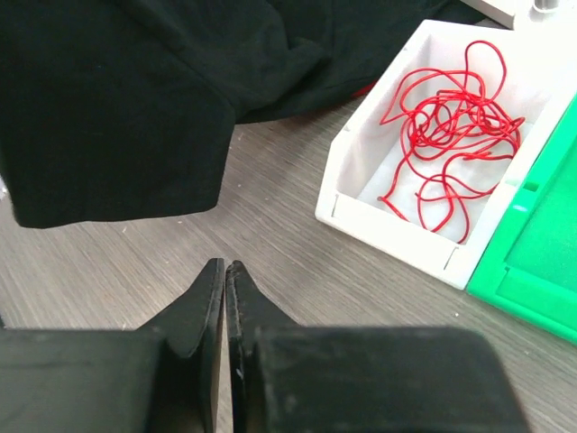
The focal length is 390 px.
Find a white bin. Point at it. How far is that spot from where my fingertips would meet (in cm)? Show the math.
Where the fingertips would meet: pixel (222, 268), depth ~ 14.9 cm
White bin: pixel (549, 67), depth ~ 27.6 cm
Ahead = object depth - fingertip depth = 27.6 - 14.9 = 12.7 cm
Right of the fingertips ~ 23.1 cm
Down from the fingertips ~ -12.8 cm
Distance = sqrt(ahead**2 + right**2 + down**2) = sqrt(12.7**2 + 23.1**2 + (-12.8)**2) = 29.3 cm
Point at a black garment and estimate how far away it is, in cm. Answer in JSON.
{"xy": [112, 86], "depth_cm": 23.2}
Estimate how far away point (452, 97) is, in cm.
32.3
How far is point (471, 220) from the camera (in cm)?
30.2
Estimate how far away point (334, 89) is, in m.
0.369
